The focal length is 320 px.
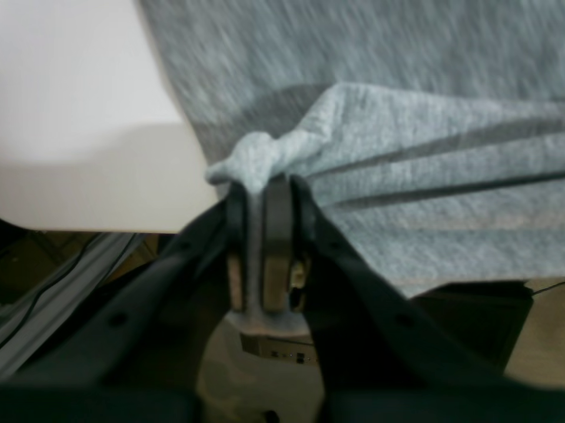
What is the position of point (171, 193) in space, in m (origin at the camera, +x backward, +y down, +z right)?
(-0.183, -0.010, -0.065)

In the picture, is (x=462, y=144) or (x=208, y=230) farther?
(x=462, y=144)

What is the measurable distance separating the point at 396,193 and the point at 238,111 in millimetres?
82

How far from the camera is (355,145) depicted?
5.28 inches

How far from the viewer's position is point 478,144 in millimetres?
135

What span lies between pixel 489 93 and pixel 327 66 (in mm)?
66

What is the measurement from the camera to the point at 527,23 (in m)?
0.119

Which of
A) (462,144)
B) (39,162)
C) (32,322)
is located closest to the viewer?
(462,144)

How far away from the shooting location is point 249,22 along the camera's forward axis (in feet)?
0.442

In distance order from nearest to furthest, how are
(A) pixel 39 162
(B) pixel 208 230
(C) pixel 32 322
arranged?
(B) pixel 208 230 < (A) pixel 39 162 < (C) pixel 32 322

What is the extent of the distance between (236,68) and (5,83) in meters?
0.134

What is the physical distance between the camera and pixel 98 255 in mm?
474

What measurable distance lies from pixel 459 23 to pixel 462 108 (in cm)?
3.2

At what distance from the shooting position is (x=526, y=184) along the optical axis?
0.133 m

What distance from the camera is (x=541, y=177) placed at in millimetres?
131

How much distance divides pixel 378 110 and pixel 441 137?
2.8 centimetres

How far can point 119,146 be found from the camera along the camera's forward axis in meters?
0.173

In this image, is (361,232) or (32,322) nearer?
(361,232)

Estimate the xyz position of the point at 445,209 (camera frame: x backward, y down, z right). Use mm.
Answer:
(-139, -1, 68)

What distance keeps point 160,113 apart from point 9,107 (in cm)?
9.5

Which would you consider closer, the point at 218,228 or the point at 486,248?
the point at 218,228

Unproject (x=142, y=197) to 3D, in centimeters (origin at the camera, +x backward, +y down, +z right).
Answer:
(-18.6, -0.9, -8.3)

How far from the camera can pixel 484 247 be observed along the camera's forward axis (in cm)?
14.1
